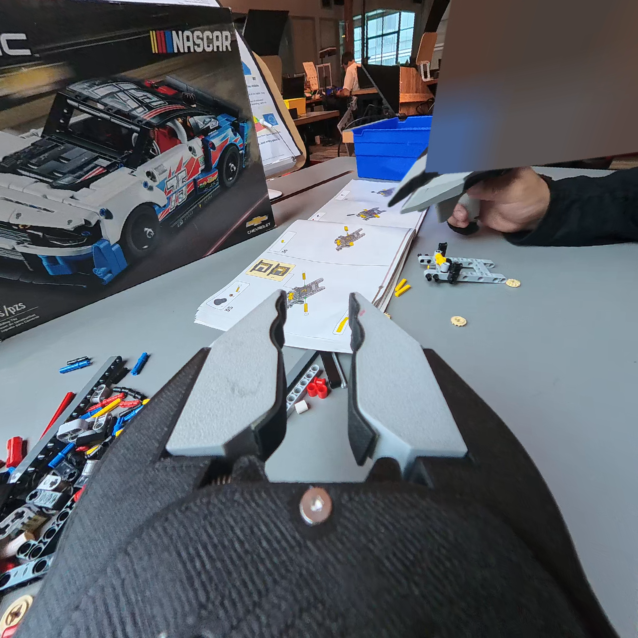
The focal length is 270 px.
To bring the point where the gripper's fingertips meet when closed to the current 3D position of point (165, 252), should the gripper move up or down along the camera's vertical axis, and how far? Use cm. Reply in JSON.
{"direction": "up", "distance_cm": 7.9}

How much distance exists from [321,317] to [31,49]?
348 millimetres

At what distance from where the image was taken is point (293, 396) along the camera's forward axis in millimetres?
202

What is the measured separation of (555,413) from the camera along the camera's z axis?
0.180m

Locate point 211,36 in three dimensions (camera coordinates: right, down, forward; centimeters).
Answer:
(-12.5, -32.7, 31.0)

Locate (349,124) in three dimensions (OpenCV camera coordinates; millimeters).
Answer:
(344, -2224, 3065)

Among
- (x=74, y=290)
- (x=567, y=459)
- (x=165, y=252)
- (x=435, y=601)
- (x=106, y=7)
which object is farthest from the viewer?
(x=165, y=252)

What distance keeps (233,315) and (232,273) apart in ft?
0.313

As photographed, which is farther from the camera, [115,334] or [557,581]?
[115,334]

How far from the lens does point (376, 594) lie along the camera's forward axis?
4.0cm

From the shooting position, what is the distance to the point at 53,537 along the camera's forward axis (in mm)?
146

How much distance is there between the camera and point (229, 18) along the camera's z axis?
0.313m

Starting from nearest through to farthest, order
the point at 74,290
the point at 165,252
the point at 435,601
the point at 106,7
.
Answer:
the point at 435,601 → the point at 106,7 → the point at 74,290 → the point at 165,252

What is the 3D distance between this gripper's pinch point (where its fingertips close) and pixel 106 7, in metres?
0.356

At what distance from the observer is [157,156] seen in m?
0.328

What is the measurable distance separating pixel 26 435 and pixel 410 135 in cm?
70.7

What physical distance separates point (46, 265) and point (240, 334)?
34.6cm

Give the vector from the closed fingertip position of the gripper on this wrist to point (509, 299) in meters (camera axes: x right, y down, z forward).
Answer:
(0.193, -0.004, 0.119)

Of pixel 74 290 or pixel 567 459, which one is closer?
pixel 567 459

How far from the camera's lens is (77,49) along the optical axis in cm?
25.1

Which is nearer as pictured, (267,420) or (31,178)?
(267,420)

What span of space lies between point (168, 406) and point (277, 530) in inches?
1.75

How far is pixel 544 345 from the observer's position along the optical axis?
0.735ft

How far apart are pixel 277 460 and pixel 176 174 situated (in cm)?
36.6

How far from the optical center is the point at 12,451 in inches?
7.39

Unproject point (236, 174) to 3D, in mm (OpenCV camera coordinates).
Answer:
(-122, -215, 398)

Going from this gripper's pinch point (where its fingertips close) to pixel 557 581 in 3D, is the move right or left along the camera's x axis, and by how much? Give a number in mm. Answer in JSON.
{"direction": "right", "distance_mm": 40}
